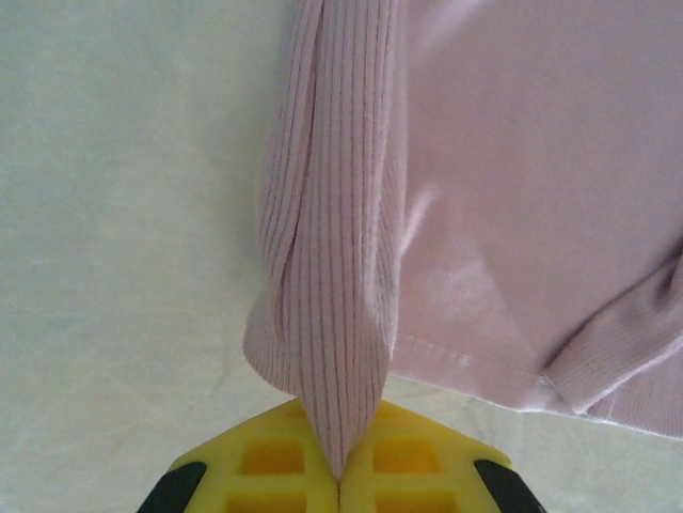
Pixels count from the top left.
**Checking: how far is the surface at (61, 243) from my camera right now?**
13.8 centimetres

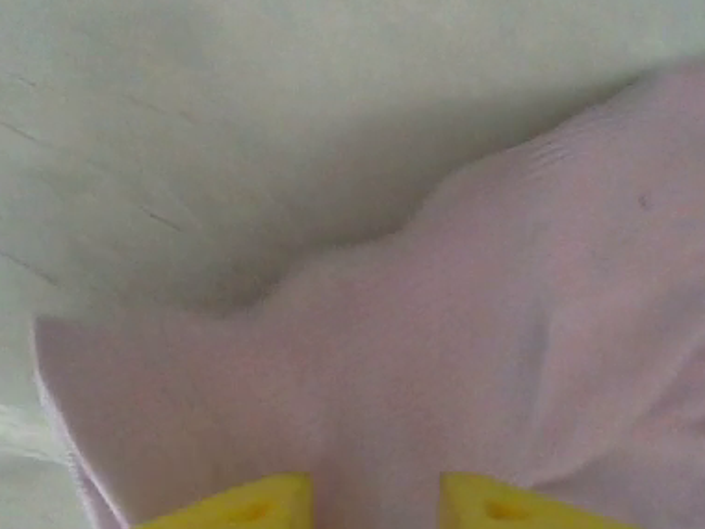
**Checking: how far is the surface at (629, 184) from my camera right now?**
18.5 centimetres

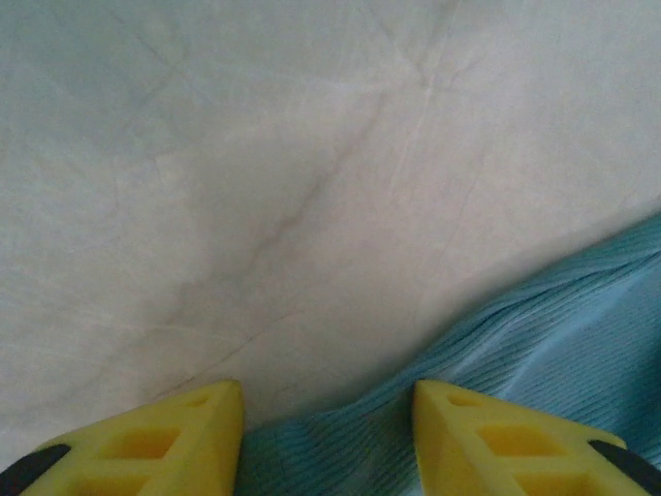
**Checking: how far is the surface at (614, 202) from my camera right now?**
10.2 centimetres

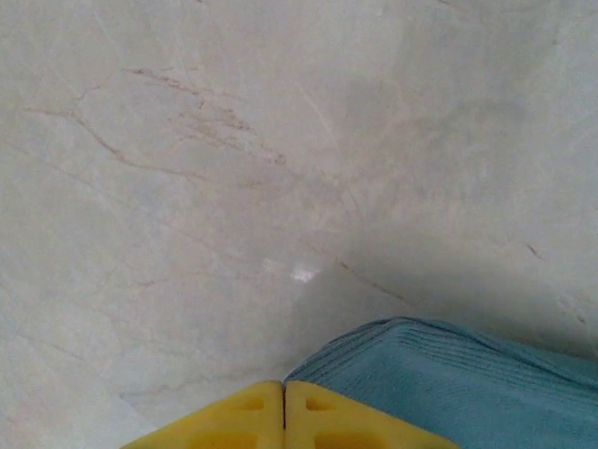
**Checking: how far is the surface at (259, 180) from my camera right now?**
13.9 centimetres

